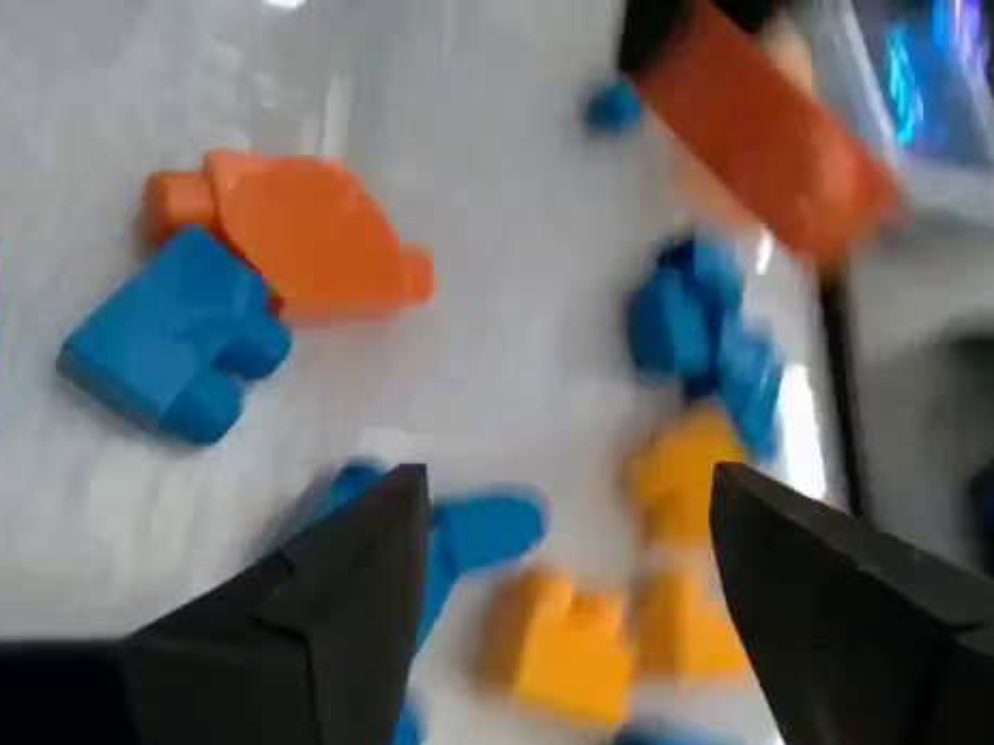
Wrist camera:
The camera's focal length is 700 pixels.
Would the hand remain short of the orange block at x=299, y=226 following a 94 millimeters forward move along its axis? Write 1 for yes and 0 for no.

1

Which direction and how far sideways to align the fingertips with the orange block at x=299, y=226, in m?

It's 0.093 meters left.

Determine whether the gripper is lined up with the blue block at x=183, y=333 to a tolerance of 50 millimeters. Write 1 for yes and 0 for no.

0

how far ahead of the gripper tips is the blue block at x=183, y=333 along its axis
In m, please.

I'd say 0.136 meters.

